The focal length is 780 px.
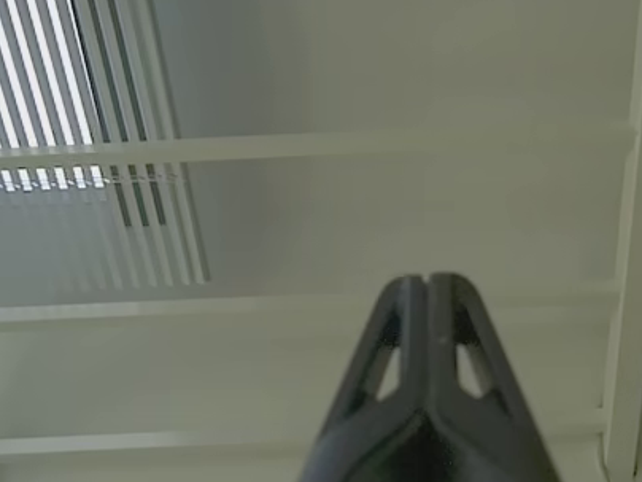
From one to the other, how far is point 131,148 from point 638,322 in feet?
1.906

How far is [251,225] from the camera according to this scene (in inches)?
43.20

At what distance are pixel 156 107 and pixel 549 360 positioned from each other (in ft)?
1.911

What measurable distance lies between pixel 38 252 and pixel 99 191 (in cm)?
14.3

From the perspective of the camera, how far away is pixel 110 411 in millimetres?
1061

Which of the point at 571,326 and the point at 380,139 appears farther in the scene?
the point at 571,326

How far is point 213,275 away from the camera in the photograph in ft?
3.715

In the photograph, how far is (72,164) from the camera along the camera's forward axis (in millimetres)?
832

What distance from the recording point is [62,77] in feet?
2.956

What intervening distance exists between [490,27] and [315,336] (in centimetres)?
46.2

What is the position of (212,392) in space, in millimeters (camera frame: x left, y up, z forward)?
(140, -201, 1053)

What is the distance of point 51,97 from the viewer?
915 mm

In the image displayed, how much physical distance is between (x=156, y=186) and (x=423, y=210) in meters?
0.354

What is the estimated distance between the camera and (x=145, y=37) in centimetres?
87.5

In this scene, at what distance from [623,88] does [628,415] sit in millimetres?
412

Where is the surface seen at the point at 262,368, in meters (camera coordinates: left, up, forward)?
(0.073, -0.171, 1.055)

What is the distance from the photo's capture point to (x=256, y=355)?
1.061 meters

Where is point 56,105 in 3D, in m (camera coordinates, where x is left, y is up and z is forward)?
(0.298, 0.154, 0.922)

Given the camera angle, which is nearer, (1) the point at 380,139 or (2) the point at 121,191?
(1) the point at 380,139

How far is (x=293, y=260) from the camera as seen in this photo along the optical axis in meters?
1.112
